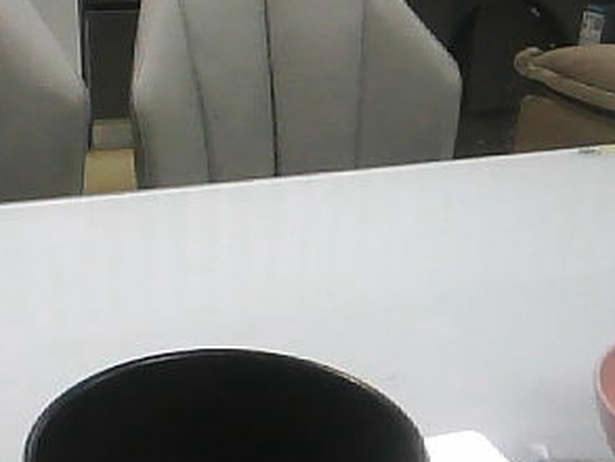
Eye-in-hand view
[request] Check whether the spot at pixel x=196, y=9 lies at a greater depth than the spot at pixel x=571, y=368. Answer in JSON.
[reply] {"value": true}
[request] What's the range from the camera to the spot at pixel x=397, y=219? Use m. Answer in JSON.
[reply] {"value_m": 0.95}
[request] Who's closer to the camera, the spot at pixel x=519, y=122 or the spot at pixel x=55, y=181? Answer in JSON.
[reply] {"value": "spot at pixel x=55, y=181"}
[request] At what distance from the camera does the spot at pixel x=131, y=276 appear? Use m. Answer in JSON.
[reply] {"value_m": 0.80}
